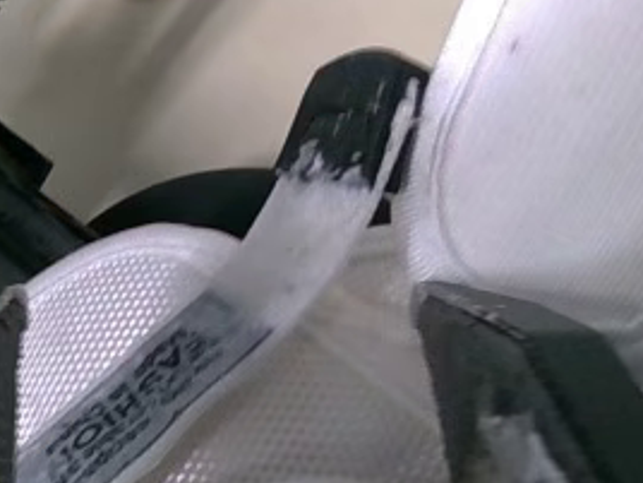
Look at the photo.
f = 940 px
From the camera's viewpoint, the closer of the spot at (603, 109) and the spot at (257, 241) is the spot at (603, 109).
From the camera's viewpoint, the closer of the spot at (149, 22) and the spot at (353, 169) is the spot at (353, 169).
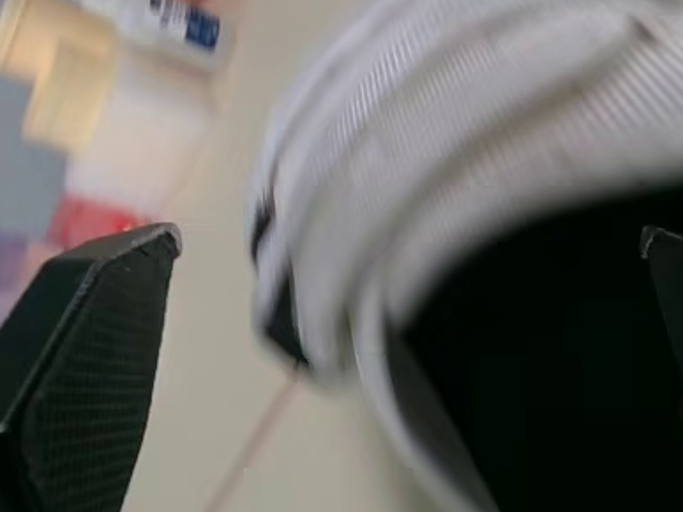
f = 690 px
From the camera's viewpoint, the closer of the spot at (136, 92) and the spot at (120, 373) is the spot at (120, 373).
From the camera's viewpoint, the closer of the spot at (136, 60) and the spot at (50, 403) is the spot at (50, 403).
